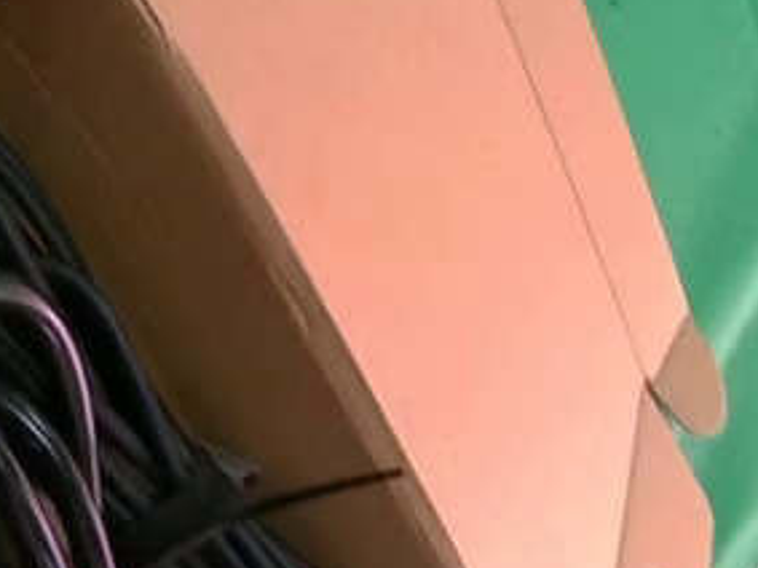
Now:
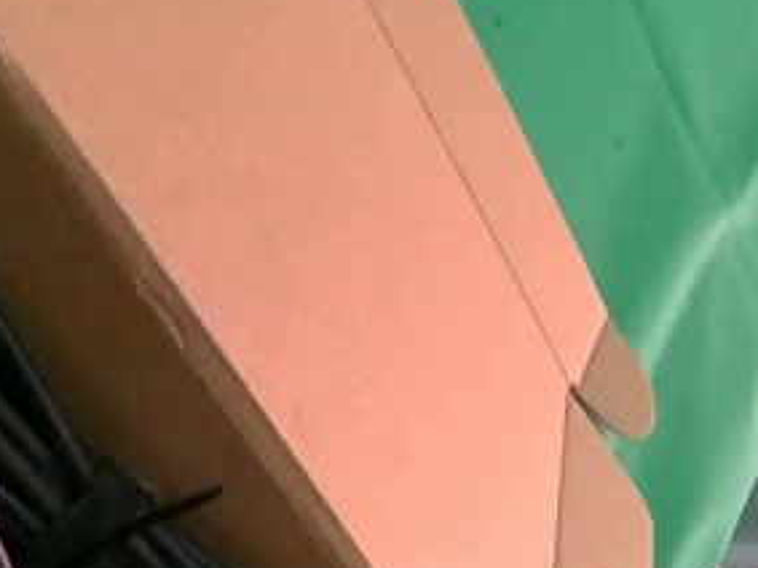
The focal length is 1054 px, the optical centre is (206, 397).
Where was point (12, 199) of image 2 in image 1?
[158, 179]
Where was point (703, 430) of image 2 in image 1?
out of view
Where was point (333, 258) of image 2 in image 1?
[445, 247]
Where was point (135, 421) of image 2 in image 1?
[249, 397]
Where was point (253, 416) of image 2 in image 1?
[367, 404]
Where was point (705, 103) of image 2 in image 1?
out of view
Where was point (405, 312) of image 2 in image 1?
[505, 301]
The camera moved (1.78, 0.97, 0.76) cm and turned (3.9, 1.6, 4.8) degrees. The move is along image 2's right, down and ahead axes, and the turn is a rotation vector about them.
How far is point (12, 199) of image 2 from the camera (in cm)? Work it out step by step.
Match in image 1: (158, 179)
Lens distortion: small
With the camera's turn undone = (158, 179) rotated by (-3.9, -1.6, -4.8) degrees = (114, 258)
Shift in x = 114 − 12 = 102 px
Pixels from centre = 114 − 206 = -92 px
Depth = (focal length × move right − pixels from centre × move ahead) ÷ shift = (1054 × 1.78 − (-92) × 0.76) ÷ 102 = (1876.12 − (-69.92)) ÷ 102 = 1946.04 ÷ 102 = 19.1 cm
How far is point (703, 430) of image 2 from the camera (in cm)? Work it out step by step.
Match in image 1: out of view, so can't triangulate
Estimated depth ≈ 46.2 cm
